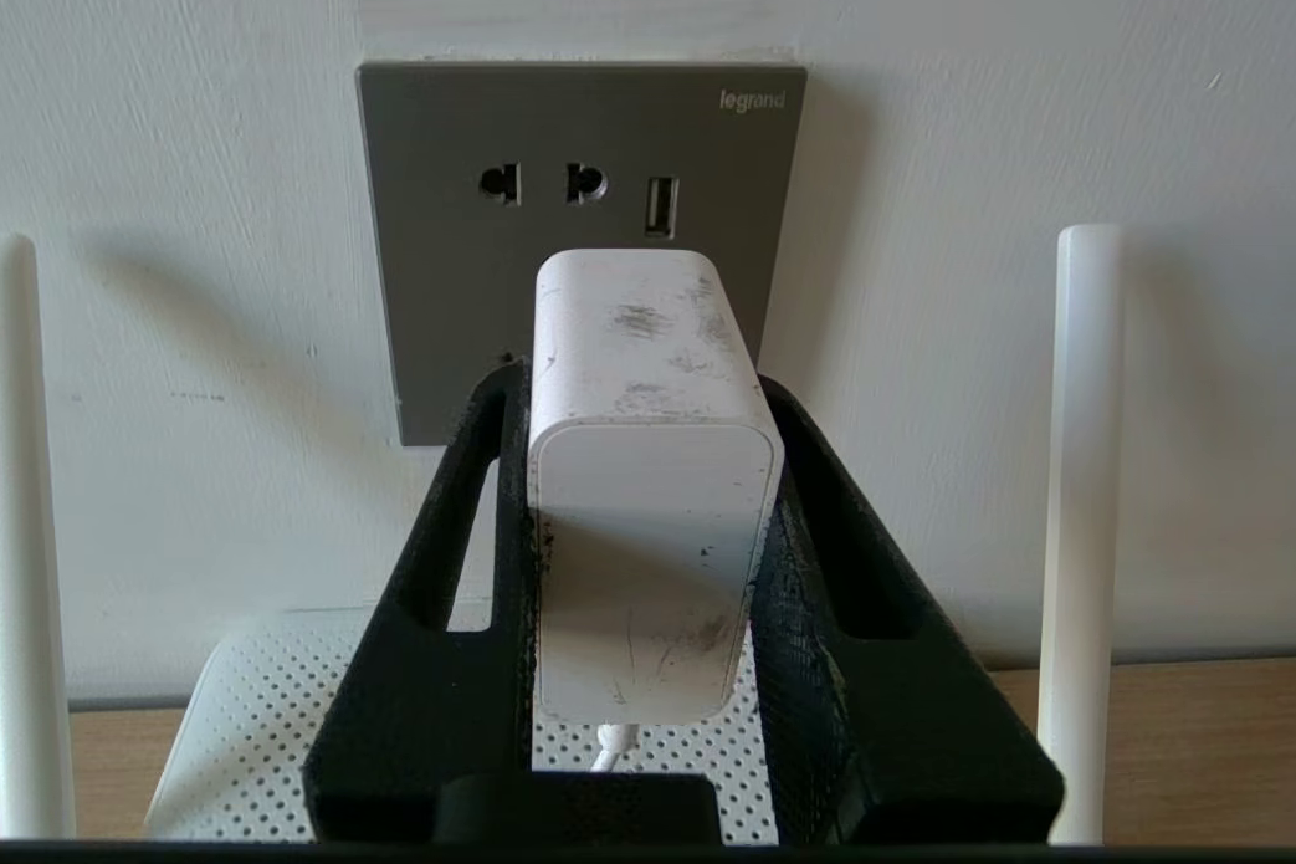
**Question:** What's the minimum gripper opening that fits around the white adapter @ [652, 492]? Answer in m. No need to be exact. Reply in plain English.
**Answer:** About 0.03 m, judging by the image.

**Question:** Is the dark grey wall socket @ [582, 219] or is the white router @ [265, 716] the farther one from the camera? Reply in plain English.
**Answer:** The white router lies farther out.

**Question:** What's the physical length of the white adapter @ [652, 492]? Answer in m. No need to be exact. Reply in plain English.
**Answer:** Probably 0.07 m.

